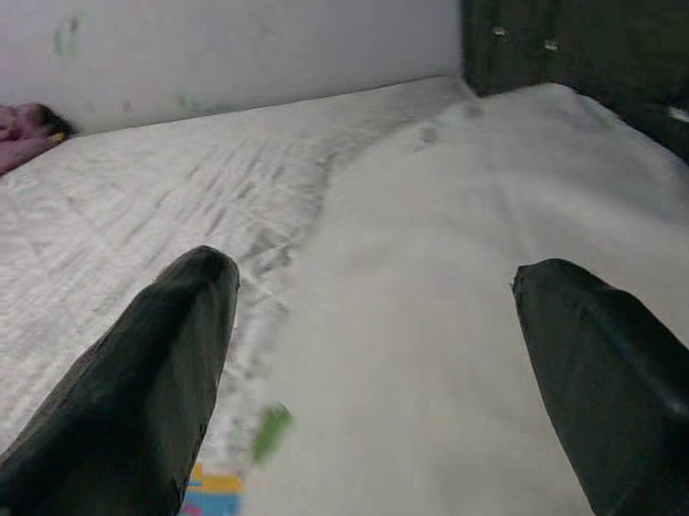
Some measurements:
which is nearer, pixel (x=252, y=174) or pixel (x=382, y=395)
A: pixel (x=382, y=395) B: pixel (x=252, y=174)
A
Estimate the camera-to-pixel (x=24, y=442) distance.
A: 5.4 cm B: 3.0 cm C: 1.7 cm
A
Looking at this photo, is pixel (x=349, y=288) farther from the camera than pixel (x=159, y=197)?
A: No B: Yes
A
